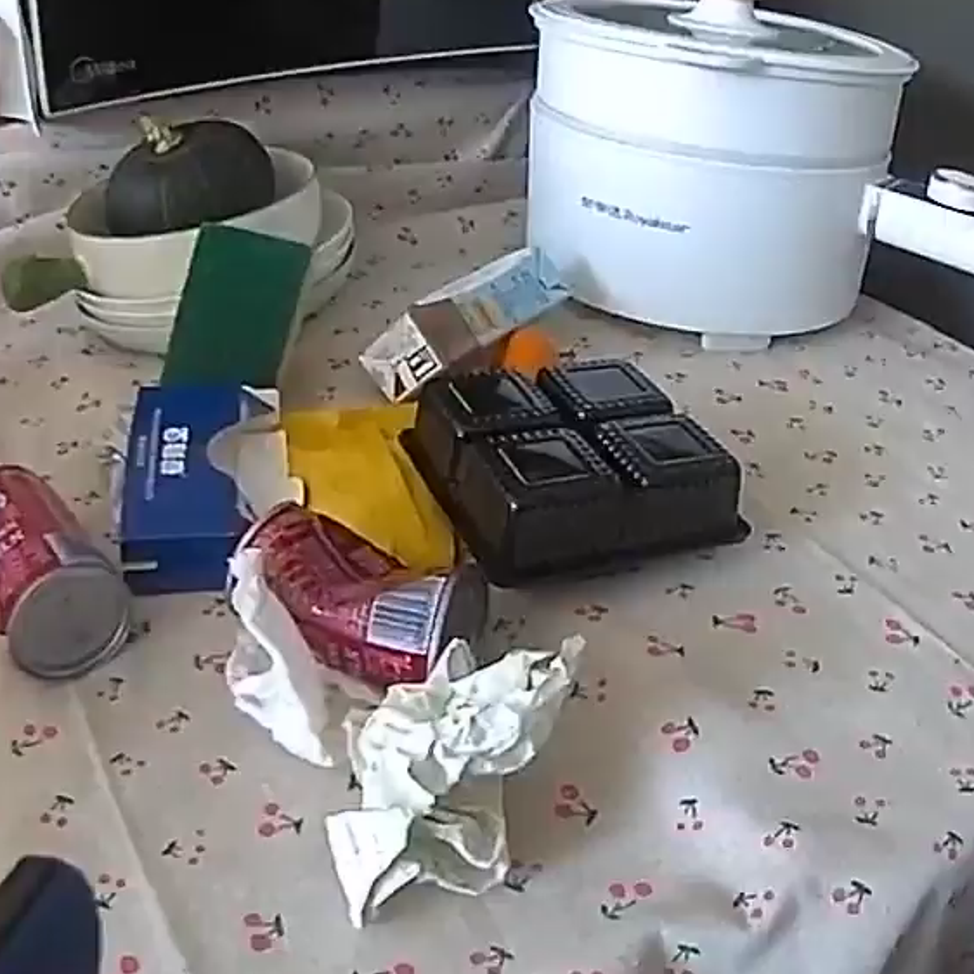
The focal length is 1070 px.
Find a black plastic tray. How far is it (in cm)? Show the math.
Position in the image: (581, 467)
Edge pixels: (429, 485), (702, 424)
Span in the image = √((702 - 429)² + (485 - 424)²) = 280 px
Physical span ≈ 11.4 cm
Depth = focal length · physical span / span in the image = 1070 · 11.4 / 280 = 43.6 cm
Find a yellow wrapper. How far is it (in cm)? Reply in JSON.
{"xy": [364, 484], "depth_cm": 44.8}
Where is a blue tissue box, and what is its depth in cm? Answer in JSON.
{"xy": [182, 484], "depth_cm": 42.6}
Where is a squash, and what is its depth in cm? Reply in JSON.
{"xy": [191, 189], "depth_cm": 53.9}
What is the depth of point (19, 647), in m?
0.35
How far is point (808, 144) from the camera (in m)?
0.53
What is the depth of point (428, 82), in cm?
70.4
